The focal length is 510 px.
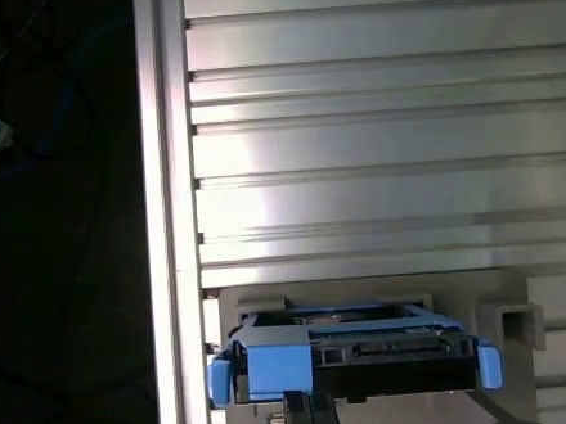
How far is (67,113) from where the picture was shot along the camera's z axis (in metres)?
1.219

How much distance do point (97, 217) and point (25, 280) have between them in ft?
0.743

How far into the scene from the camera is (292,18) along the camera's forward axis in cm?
37.6

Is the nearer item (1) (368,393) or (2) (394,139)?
(1) (368,393)

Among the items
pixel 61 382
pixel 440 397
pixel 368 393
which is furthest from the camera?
pixel 61 382

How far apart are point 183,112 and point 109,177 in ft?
2.974

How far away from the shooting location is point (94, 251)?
3.935ft

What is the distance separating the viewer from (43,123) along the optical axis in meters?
1.216

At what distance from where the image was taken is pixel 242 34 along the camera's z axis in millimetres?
375

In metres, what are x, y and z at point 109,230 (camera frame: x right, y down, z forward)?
(-0.411, 0.044, 1.203)

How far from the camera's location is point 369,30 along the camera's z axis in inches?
14.75

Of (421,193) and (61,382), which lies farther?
(61,382)

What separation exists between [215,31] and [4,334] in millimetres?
1099

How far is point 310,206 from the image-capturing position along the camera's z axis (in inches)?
14.50

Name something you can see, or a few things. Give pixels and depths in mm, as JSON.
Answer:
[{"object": "disk", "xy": [395, 351], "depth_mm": 211}]

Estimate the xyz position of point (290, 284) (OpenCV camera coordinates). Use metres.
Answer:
(0.005, 0.052, 0.362)

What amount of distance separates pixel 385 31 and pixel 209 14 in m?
0.130

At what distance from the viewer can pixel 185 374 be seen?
36.4 cm
